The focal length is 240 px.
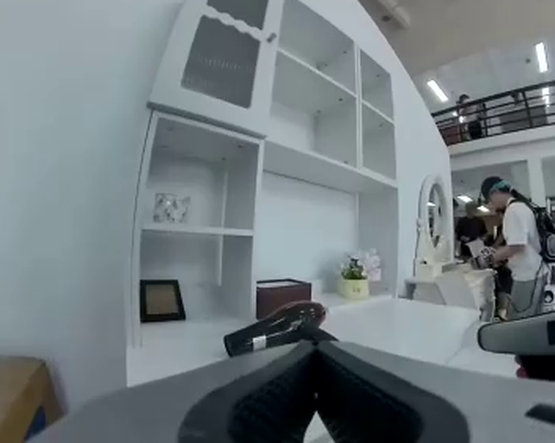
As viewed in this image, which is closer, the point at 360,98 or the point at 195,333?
the point at 195,333

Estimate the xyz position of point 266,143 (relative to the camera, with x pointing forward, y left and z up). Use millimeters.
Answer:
(653, 33, 218)

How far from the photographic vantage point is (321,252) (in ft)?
3.44

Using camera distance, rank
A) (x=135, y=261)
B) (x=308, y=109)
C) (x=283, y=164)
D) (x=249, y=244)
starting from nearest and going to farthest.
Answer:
(x=135, y=261)
(x=249, y=244)
(x=283, y=164)
(x=308, y=109)

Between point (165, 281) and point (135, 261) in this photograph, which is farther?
point (165, 281)

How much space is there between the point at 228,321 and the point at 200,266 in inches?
8.61

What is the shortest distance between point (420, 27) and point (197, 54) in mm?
6462

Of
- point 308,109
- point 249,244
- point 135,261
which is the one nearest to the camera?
point 135,261

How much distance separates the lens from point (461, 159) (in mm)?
3366

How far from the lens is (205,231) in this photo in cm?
53.1

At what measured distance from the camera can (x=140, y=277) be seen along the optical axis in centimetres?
65.7

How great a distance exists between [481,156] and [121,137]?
4666 millimetres

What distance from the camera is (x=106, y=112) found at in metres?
0.60

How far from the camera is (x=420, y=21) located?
4019 mm

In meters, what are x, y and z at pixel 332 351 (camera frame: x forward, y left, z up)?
(0.096, -0.023, -0.058)

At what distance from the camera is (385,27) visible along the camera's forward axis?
4277 mm

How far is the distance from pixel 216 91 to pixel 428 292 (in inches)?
63.41

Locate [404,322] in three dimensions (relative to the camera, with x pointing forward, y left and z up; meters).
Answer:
(0.616, -0.377, -0.309)

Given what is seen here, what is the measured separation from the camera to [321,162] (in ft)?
2.53

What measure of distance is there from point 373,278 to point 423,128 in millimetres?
1659

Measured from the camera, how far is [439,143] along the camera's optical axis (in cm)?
203.4

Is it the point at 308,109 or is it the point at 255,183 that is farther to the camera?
the point at 308,109

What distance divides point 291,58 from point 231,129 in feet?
1.20
